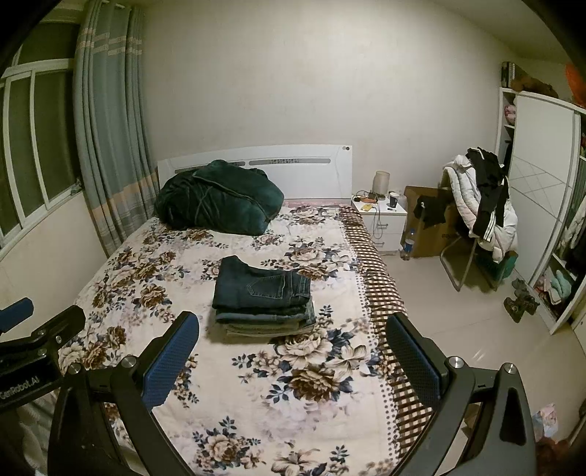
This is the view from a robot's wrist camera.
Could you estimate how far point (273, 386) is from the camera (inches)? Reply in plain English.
Along the camera's viewing axis, point (273, 386) is 24 in out.
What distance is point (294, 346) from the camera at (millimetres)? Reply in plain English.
Point (294, 346) is at a depth of 744 mm.
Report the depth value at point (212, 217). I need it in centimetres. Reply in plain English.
Seen from the camera, point (212, 217) lies at a depth of 141 cm.
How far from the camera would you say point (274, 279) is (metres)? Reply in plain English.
The z-distance from the camera to point (274, 279) is 0.76 m.
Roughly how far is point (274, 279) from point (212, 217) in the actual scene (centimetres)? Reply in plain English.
The direct distance between point (274, 279) and point (212, 217) works out to 86 cm.
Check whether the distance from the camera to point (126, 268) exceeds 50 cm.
Yes
